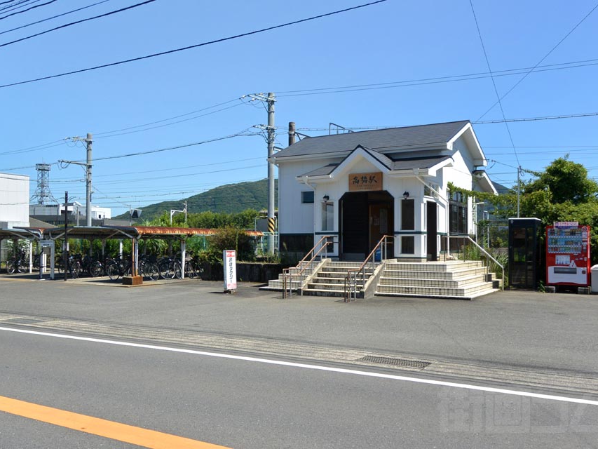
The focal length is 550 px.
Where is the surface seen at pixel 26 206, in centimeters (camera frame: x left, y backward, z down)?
(2567, -5125, -169)

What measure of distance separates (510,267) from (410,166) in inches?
196

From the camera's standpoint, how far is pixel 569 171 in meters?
26.9

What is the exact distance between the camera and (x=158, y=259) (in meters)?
25.3

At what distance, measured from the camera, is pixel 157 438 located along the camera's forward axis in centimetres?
491

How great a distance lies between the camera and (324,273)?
1863 centimetres

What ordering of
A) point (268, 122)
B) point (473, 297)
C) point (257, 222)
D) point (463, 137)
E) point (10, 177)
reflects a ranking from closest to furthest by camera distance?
point (473, 297)
point (463, 137)
point (268, 122)
point (257, 222)
point (10, 177)

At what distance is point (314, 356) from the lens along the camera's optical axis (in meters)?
8.55

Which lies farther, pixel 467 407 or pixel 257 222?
pixel 257 222

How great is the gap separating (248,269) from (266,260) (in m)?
1.29

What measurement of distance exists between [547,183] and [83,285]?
22.3 meters

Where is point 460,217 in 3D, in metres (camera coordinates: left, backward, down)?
(-6.72, -22.95, -0.31)

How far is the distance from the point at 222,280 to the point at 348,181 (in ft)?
24.6

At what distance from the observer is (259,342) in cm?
977

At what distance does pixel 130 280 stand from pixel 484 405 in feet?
60.0

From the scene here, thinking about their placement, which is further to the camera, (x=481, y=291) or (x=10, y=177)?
(x=10, y=177)

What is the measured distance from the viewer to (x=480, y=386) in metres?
6.83

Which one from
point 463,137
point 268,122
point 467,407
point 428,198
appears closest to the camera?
point 467,407

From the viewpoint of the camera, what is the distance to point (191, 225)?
7513 cm

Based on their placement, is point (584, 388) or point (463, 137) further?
point (463, 137)

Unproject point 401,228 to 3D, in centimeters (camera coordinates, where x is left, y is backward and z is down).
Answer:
(-366, -1964, 14)

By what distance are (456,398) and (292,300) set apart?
33.1ft

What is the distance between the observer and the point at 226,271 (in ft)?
59.0
